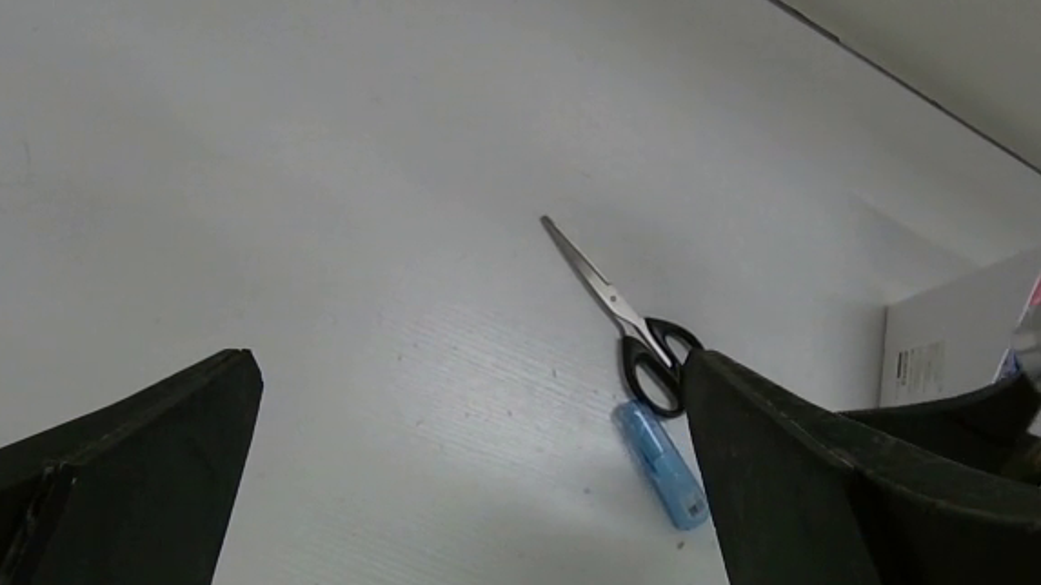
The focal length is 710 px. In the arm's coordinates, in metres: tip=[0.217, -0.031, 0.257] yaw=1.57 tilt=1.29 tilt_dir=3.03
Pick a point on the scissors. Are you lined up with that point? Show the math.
Scissors: at (647, 338)
Where the gripper would land if lowered straight down: (316, 487)
Offset right in the image ≈ 0.205 m
Offset up in the image ≈ 0.100 m
Image right, in the arm's axes = (cos(yaw), sin(yaw)) = (cos(1.57), sin(1.57)) = (0.001, 1.000)
Image up, in the arm's axes = (-sin(yaw), cos(yaw)) = (-1.000, 0.001)
Move = offset right × image right + offset up × image up = 0.205 × (0.001, 1.000) + 0.100 × (-1.000, 0.001) = (-0.100, 0.205) m
Target = tip + move = (0.217, -0.031) + (-0.100, 0.205) = (0.117, 0.174) m
Distance to move = √((-0.100)² + 0.205²) = 0.228 m
Lined up (within 0.02 m)? 0.228 ≥ 0.02, so no
